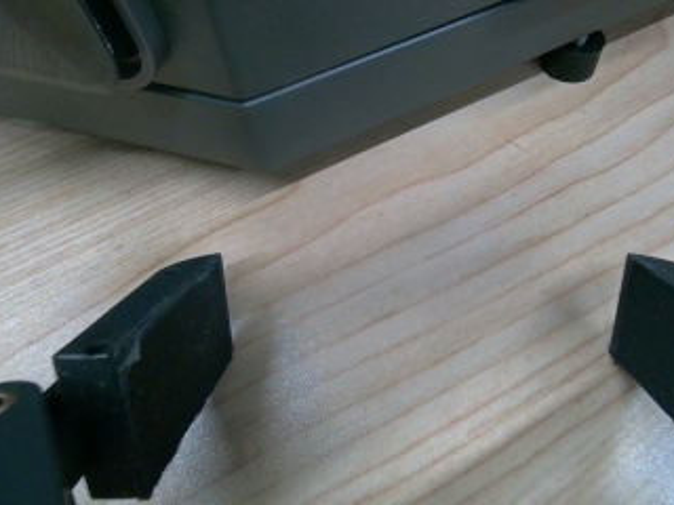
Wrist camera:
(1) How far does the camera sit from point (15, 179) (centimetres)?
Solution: 14 cm, roughly.
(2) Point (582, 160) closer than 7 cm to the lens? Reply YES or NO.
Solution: NO
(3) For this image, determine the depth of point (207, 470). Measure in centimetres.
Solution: It's about 10 cm away.
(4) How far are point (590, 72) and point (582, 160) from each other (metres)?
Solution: Roughly 0.04 m in a straight line.
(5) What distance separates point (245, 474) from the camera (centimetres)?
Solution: Estimated at 10 cm.
